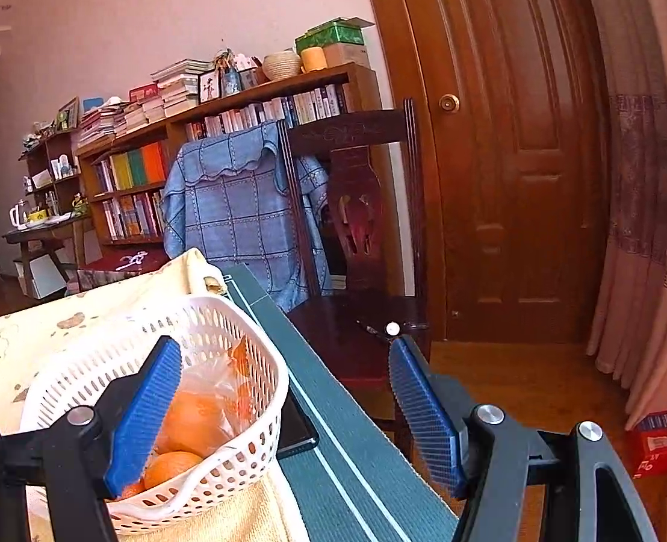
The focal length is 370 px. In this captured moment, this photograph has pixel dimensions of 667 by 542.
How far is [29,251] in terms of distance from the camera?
2301mm

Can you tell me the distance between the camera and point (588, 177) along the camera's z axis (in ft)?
3.491

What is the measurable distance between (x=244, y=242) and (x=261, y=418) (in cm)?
110.0

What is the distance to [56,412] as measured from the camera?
0.642ft

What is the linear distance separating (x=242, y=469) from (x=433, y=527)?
11.1 cm

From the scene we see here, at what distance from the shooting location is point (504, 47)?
1.013 m

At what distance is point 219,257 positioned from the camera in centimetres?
126.1

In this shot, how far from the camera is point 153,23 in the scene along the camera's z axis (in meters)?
1.427

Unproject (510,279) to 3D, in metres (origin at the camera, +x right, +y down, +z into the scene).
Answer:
(0.692, 0.040, 1.327)

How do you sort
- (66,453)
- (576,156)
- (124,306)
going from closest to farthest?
1. (66,453)
2. (124,306)
3. (576,156)

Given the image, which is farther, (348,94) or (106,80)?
(106,80)

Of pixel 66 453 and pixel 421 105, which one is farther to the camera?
pixel 421 105

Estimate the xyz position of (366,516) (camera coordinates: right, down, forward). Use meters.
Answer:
(0.024, 0.141, 0.180)

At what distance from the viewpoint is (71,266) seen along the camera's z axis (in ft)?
8.248

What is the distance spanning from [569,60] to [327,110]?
903mm

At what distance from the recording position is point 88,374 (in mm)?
234

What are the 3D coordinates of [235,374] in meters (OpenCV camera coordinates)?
(-0.059, 0.064, 0.215)

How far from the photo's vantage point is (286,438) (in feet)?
0.779

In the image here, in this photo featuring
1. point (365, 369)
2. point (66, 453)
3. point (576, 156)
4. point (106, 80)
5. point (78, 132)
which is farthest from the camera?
point (78, 132)

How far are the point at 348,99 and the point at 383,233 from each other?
1.527 feet

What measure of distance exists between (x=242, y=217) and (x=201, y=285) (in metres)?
0.764

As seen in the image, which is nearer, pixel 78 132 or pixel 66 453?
pixel 66 453

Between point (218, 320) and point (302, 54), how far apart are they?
3.615 feet
